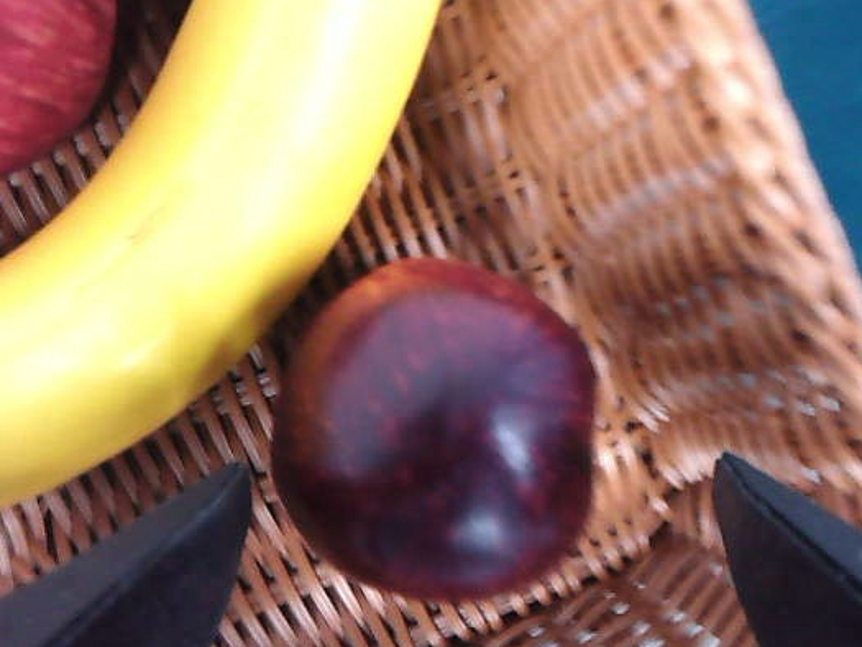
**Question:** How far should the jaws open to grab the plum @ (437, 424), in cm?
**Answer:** 5.5 cm

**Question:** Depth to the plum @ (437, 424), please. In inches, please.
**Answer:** 4.5 in

